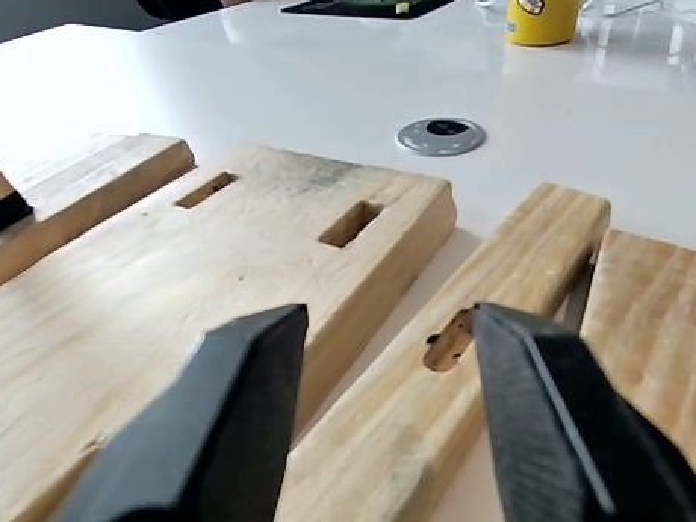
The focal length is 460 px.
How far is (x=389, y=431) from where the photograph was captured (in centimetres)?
12.0

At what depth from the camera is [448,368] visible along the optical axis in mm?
140

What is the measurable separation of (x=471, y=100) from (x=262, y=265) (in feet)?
0.882

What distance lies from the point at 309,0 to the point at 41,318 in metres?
0.789

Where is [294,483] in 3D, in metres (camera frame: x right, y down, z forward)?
(-0.014, 0.056, 0.112)

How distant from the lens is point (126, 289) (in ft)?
0.588

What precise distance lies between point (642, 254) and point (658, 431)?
12.9cm

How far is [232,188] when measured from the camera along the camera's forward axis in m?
0.237

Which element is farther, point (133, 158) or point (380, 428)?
point (133, 158)

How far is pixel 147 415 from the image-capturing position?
6.4cm

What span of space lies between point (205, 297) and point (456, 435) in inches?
3.98

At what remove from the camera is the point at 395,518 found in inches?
4.02

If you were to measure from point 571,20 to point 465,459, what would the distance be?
19.02 inches

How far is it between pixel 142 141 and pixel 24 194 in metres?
0.072

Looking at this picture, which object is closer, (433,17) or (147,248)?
(147,248)

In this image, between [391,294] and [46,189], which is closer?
[391,294]

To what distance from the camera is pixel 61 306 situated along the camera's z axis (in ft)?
0.580

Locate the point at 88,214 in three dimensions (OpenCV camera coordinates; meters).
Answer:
(-0.134, -0.023, 0.250)

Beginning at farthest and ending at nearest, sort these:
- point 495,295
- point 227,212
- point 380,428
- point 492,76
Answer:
point 492,76 → point 227,212 → point 495,295 → point 380,428

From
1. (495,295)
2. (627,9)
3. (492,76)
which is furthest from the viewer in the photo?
(627,9)

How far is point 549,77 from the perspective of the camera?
396 mm

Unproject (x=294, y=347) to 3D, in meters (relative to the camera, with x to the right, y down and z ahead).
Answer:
(-0.011, 0.018, 0.095)

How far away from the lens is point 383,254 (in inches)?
6.91
